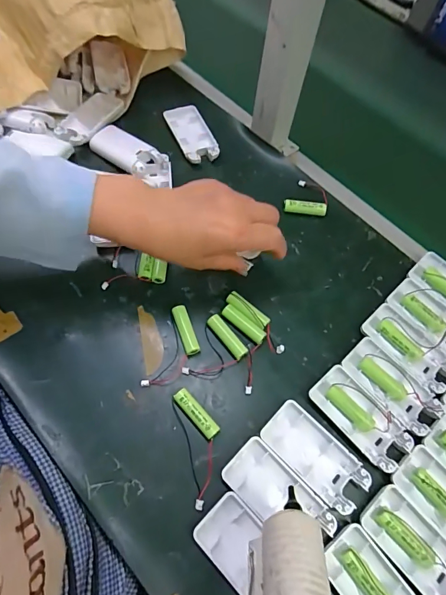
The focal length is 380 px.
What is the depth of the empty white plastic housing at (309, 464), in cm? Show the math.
Edge pixels: (266, 424), (356, 509)
Physical span ≈ 10.8 cm
Span in the image = √((356 - 266)² + (509 - 424)²) = 124 px
Depth = focal length × physical span / span in the image = 380 × 10.8 / 124 = 33.1 cm
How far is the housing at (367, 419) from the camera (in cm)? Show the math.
Edge pixels: (317, 381), (398, 466)
Physical span ≈ 10.6 cm
Span in the image = √((398 - 317)² + (466 - 381)²) = 117 px
Depth = focal length × physical span / span in the image = 380 × 10.6 / 117 = 34.4 cm
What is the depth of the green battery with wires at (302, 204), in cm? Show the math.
Edge pixels: (283, 203), (327, 203)
Physical span ≈ 5.4 cm
Span in the image = 327 - 283 = 44 px
Depth = focal length × physical span / span in the image = 380 × 5.4 / 44 = 46.6 cm
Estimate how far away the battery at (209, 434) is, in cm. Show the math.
Edge pixels: (177, 391), (201, 510)
Physical span ≈ 10.7 cm
Span in the image = √((201 - 177)² + (510 - 391)²) = 121 px
Depth = focal length × physical span / span in the image = 380 × 10.7 / 121 = 33.6 cm
